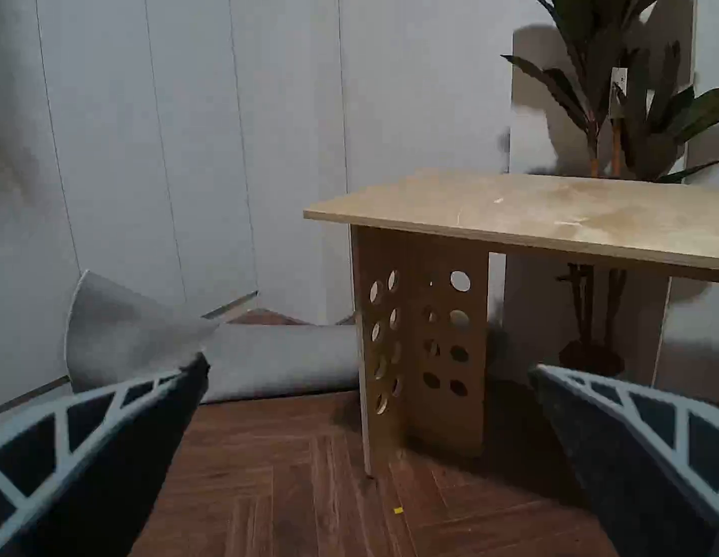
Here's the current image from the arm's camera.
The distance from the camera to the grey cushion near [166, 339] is 1.72 m.
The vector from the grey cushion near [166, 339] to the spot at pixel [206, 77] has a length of 1.05 m.
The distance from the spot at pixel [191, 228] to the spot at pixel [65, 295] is 0.56 m.
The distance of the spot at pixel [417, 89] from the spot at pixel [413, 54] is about 0.13 m.
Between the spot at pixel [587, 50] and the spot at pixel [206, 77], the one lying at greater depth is the spot at pixel [206, 77].
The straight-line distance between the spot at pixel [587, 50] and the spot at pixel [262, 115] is 1.35 m.
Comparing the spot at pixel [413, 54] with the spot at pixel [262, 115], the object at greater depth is the spot at pixel [262, 115].
